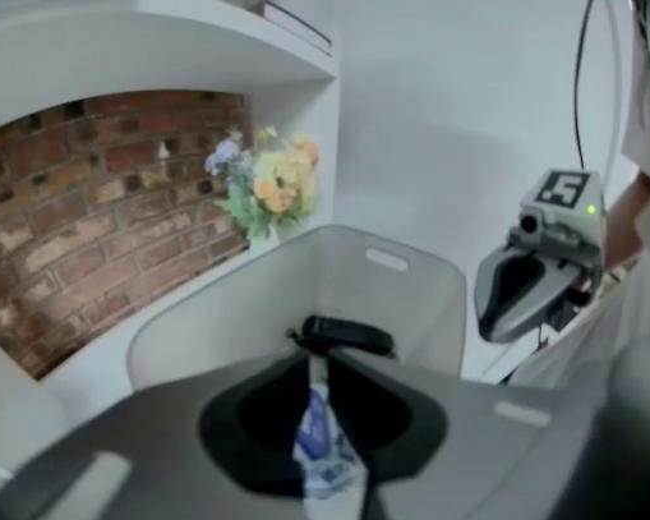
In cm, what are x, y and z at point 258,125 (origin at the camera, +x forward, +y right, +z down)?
(40.6, -16.3, -33.6)

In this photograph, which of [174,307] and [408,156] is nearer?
[174,307]

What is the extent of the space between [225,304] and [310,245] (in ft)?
0.58

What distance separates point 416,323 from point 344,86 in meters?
0.47

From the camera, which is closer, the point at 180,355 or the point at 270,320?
the point at 180,355

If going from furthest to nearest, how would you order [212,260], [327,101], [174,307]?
[212,260], [327,101], [174,307]

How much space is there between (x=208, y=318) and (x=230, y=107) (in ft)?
1.71

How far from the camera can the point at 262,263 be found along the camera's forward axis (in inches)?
10.27

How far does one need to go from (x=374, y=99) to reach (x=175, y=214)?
1.646ft

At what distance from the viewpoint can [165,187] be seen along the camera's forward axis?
0.34 m

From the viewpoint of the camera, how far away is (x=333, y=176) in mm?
390

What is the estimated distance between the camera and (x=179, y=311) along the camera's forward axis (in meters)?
0.17

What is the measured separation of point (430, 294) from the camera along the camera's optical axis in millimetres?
300

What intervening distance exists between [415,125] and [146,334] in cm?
48.0

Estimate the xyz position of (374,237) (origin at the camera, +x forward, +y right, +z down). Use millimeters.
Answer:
(333, 88, -40)

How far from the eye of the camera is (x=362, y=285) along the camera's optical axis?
387mm

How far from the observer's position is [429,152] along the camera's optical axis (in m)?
0.31

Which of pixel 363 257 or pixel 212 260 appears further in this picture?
pixel 212 260

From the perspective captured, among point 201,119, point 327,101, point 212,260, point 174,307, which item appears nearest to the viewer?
point 174,307

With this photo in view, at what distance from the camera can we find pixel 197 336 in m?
0.20

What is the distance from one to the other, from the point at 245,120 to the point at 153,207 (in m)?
0.34

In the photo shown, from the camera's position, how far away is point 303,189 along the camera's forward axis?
0.33 meters

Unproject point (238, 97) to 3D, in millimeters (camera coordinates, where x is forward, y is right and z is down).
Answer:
(398, -231, -441)
